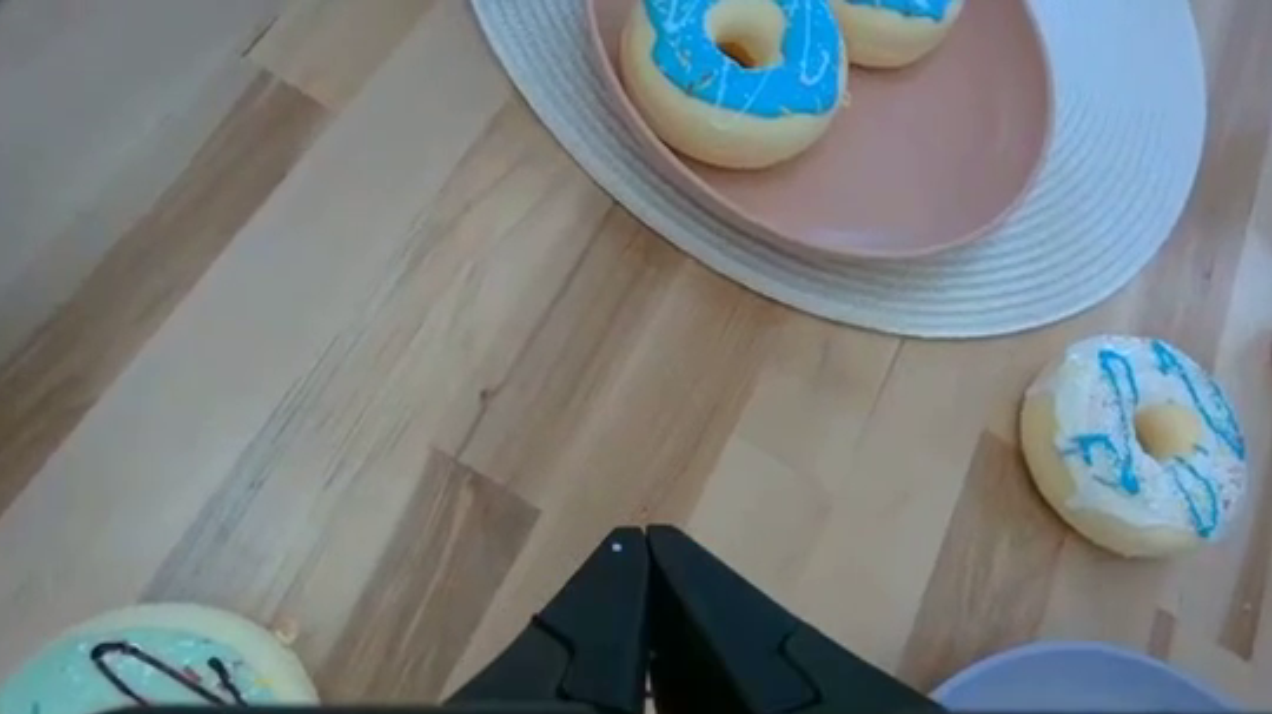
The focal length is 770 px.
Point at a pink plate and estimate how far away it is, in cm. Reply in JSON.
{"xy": [912, 177], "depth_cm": 30.2}
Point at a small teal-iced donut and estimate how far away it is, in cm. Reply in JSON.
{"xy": [733, 62], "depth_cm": 26.4}
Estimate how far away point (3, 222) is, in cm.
23.1
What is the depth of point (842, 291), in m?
0.29
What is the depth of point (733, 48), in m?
0.27
